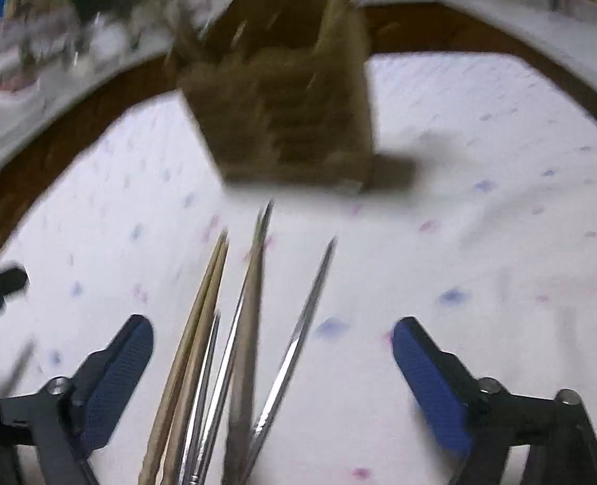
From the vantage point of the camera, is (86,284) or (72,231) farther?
(72,231)

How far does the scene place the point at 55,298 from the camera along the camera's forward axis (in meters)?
0.238

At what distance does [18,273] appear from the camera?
140mm

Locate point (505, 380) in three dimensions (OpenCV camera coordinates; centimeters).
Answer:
(10.6, 7.0, 12.9)

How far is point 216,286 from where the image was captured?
8.45 inches

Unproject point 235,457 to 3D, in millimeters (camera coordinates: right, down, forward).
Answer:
(-29, 107, 134)

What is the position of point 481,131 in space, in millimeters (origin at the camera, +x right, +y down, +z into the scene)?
(183, -107, 273)

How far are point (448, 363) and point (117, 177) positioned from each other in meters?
0.421

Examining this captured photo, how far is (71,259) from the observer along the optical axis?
10.77 inches

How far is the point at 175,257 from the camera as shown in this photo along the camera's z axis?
0.245m

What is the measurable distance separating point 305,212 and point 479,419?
20.1cm

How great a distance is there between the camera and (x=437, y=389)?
8.0cm

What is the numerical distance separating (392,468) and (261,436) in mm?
65

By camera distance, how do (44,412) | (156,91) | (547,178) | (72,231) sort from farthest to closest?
(156,91)
(72,231)
(547,178)
(44,412)

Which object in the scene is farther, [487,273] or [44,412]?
[487,273]

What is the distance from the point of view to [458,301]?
16.8 cm

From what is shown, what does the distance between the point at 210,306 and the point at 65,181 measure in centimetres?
41.0

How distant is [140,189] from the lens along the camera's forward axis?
13.22 inches

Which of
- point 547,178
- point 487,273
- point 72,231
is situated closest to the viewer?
point 487,273

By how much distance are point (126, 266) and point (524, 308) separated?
0.958 feet

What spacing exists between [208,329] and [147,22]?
6.670 feet

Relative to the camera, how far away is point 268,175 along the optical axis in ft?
0.890

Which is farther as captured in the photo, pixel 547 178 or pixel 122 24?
pixel 122 24
